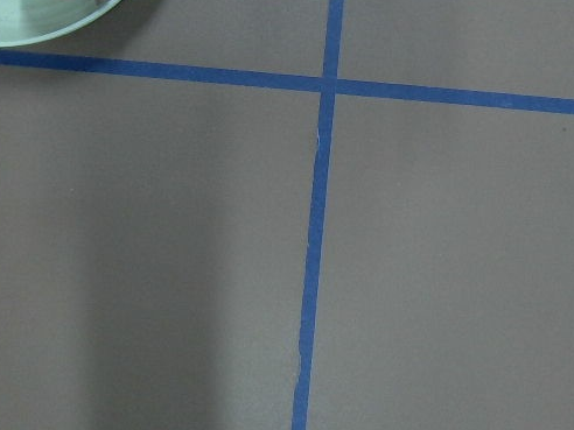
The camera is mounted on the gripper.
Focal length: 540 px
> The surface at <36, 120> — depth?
370 mm.
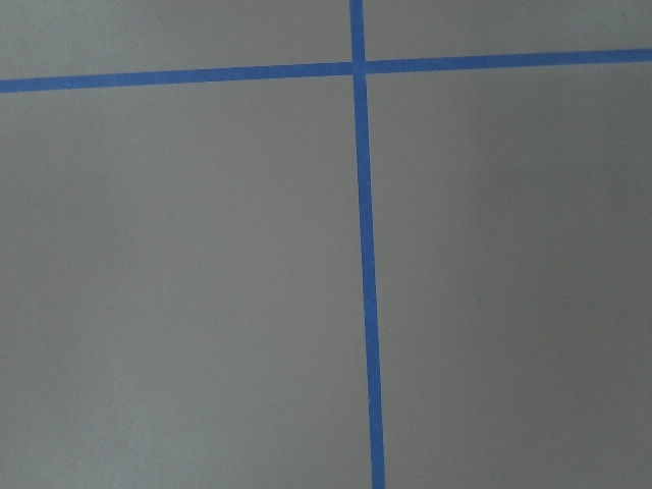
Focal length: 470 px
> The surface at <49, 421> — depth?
362 mm.
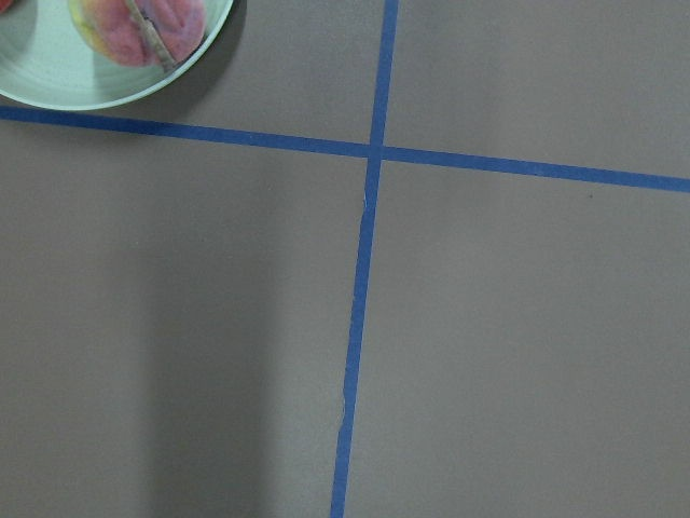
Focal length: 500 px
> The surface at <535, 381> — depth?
382 mm.
